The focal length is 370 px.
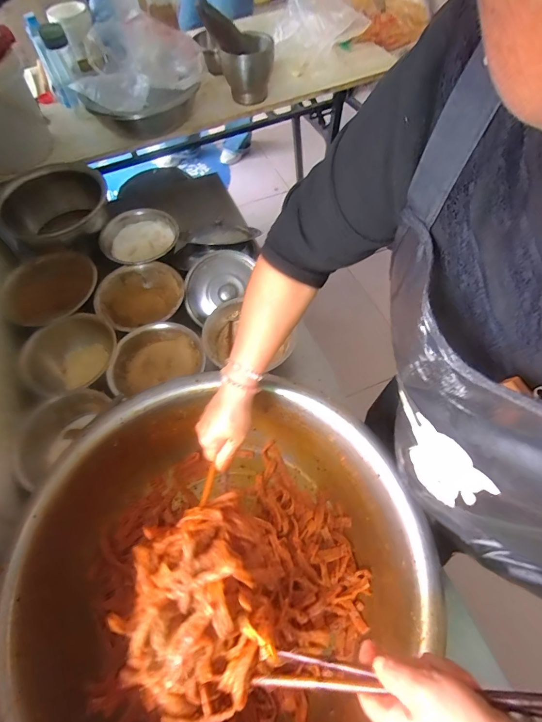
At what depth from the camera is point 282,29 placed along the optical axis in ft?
3.652

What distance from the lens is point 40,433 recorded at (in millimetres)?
657

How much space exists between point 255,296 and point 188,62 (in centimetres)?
89.4

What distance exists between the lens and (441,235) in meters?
0.231

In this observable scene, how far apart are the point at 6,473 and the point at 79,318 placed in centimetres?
32.4

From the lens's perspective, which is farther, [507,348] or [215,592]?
[215,592]

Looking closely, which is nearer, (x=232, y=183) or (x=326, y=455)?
(x=326, y=455)

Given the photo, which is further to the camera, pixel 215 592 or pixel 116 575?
pixel 116 575

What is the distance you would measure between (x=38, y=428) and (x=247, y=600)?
49.0cm

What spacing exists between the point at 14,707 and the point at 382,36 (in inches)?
68.87

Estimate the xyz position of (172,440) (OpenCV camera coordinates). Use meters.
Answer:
(-0.177, 0.143, 0.660)

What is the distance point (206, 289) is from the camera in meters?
0.824

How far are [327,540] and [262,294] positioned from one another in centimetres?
42.4

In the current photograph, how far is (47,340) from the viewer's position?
0.726m

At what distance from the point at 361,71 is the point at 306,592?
4.829 ft

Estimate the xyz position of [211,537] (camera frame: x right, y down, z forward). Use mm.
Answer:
(-71, 211, 440)

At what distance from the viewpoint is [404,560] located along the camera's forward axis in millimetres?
498

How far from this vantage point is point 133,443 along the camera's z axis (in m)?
0.607

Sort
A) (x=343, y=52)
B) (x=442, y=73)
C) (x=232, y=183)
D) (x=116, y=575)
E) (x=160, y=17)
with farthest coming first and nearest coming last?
(x=232, y=183) → (x=343, y=52) → (x=160, y=17) → (x=116, y=575) → (x=442, y=73)

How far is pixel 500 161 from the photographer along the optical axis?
0.613ft

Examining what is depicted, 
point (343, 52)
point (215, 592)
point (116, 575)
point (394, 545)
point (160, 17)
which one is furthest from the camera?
point (343, 52)

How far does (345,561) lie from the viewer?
0.590 m

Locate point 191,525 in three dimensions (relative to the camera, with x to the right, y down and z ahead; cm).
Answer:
(-10.1, 20.8, 46.7)
